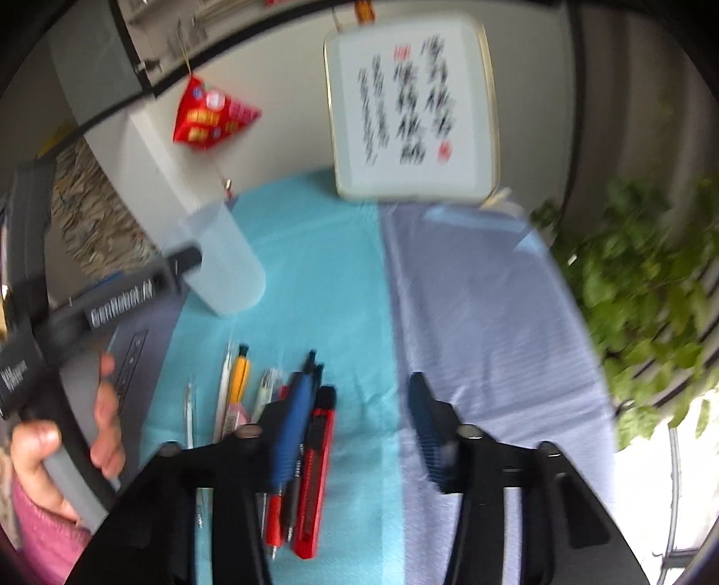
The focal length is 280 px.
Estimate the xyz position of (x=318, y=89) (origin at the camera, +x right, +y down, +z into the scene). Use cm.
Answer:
(-8.5, -47.8, 46.5)

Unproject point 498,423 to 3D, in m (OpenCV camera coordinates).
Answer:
(0.085, 0.070, 0.142)

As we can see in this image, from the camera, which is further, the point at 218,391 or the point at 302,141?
the point at 302,141

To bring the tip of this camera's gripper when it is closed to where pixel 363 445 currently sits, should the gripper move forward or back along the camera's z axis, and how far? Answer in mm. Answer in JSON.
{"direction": "forward", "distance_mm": 28}

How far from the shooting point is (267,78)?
0.434 metres

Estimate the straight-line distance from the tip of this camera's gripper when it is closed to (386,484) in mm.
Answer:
70

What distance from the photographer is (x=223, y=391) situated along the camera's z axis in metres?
0.203

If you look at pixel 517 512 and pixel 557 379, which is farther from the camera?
pixel 557 379

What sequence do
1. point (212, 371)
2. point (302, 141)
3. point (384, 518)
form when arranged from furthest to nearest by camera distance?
point (302, 141) → point (212, 371) → point (384, 518)

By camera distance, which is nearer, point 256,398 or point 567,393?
point 567,393

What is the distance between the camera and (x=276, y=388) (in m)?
0.197

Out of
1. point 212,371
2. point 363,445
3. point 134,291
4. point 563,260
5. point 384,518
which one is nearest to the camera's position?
point 134,291

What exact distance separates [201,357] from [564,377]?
30.6 cm

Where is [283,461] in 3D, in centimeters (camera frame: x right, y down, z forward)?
(-2.2, 4.7, 7.3)

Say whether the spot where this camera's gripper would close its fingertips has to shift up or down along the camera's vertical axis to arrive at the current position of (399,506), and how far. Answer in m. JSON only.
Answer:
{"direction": "down", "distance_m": 0.078}

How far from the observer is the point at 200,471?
0.203ft

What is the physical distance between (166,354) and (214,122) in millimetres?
483

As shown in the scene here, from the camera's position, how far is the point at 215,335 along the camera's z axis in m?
0.250

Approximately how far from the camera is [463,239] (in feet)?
0.795

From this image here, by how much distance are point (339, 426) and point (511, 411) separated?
11.0 centimetres

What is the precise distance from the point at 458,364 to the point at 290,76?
2.094 ft

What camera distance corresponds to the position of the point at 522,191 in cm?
62.9

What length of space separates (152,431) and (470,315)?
0.306 metres

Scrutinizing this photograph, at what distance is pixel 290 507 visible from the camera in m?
0.134

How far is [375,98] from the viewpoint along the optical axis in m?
0.252

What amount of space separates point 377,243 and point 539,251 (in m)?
0.158

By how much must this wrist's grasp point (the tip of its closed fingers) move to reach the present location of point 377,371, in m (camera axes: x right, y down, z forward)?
(0.013, 0.007, 0.058)
